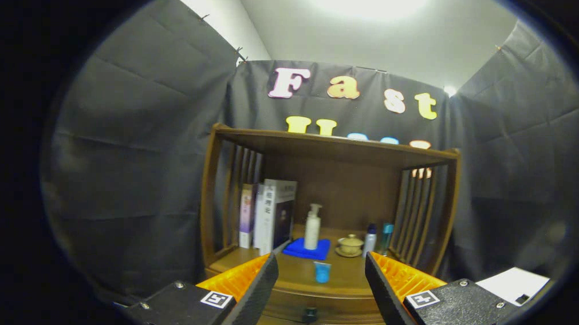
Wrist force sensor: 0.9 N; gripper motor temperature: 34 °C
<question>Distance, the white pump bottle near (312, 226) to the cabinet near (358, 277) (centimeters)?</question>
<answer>approximately 23.7 centimeters</answer>
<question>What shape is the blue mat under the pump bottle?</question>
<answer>The blue mat looks roughly rectangular.</answer>
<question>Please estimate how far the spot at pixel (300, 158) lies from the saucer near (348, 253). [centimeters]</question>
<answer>approximately 42.4 centimeters</answer>
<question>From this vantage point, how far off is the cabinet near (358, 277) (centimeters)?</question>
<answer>approximately 37.9 centimeters</answer>
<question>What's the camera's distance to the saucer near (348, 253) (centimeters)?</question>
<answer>approximately 50.9 centimeters</answer>
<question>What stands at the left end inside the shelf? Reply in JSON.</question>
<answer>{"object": "books"}</answer>
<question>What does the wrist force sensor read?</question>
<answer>The wrist force sensor reads 0.9 N.</answer>
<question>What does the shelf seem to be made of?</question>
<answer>The shelf seems to be made of wood.</answer>
